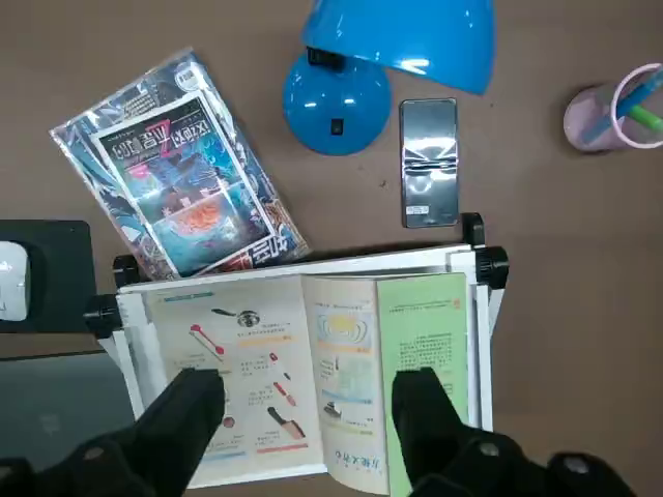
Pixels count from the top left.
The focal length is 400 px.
How long is the black phone please (metres)?

Approximately 0.168 m.

Does a 0.04 m opening suffice to grasp the black phone across its width?

No.

Give me the depth of the black phone. Report lengths in metres.

0.533 m.

Depth estimate for the book, please. Report lengths in metres.

Maybe 0.443 m.

